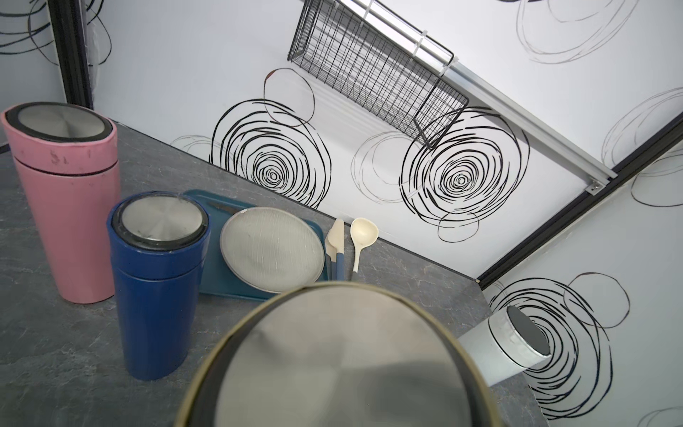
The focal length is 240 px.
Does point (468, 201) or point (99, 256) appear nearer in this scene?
point (99, 256)

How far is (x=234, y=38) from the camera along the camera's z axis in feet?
1.606

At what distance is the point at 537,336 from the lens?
300mm

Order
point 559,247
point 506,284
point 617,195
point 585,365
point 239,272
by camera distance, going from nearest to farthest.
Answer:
point 239,272, point 585,365, point 617,195, point 559,247, point 506,284

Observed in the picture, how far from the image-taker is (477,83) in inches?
18.75

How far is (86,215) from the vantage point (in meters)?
0.232

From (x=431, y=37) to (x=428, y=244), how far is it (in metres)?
0.518

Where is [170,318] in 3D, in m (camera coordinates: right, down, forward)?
(-0.154, 0.088, 0.217)

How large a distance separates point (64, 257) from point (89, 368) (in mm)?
119

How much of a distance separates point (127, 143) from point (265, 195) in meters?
0.302

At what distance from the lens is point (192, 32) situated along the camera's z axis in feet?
1.592

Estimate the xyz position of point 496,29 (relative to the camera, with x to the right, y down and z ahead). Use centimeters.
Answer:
(29.8, -33.2, 45.3)

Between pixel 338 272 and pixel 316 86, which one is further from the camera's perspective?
pixel 316 86

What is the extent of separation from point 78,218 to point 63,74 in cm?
49.2

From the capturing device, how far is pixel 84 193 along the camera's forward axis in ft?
0.716

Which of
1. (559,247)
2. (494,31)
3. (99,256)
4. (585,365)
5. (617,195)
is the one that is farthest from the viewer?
(559,247)

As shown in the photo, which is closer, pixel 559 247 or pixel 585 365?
pixel 585 365

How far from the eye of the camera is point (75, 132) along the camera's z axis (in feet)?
0.653

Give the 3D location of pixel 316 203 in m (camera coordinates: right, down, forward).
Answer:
(-0.067, -0.035, 0.691)

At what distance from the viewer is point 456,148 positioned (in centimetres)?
59.0

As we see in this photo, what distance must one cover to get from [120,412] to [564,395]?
828mm

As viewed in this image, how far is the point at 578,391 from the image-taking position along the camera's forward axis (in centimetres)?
52.7

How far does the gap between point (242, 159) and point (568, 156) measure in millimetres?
788
